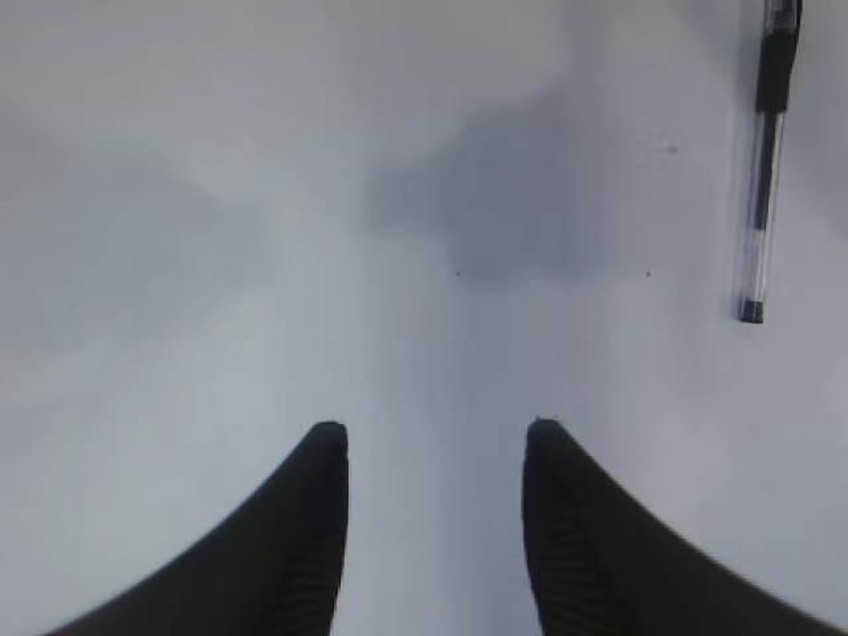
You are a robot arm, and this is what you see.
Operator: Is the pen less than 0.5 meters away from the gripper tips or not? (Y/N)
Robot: Y
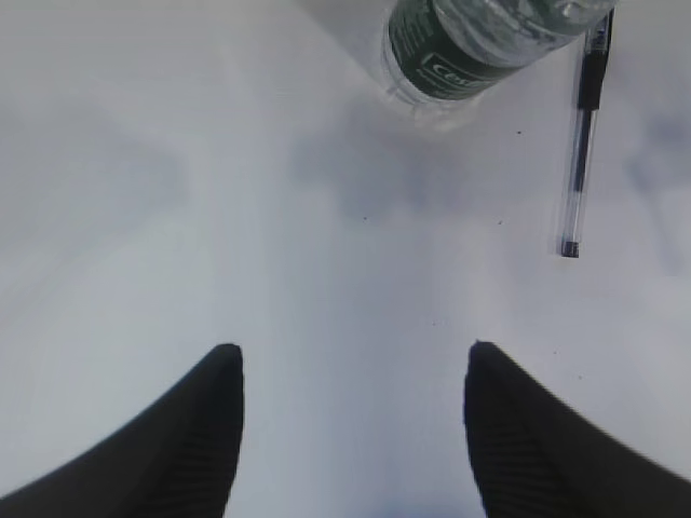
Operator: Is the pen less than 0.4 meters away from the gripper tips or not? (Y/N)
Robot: Y
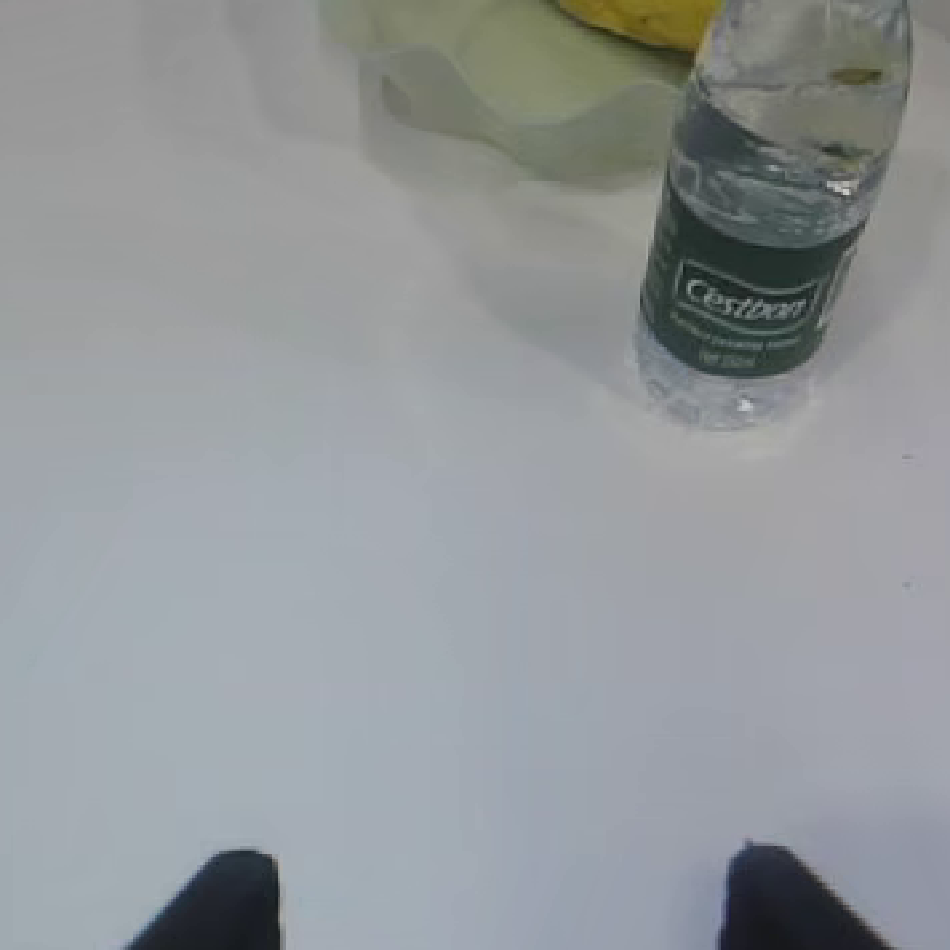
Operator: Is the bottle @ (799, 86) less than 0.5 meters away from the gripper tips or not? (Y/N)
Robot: Y
